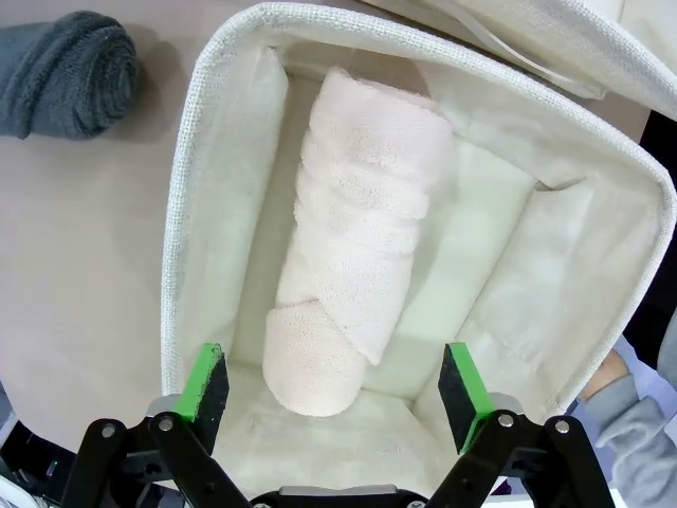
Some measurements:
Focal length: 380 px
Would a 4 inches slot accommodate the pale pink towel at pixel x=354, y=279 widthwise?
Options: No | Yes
Yes
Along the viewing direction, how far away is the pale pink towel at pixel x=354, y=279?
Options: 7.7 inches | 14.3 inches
7.7 inches
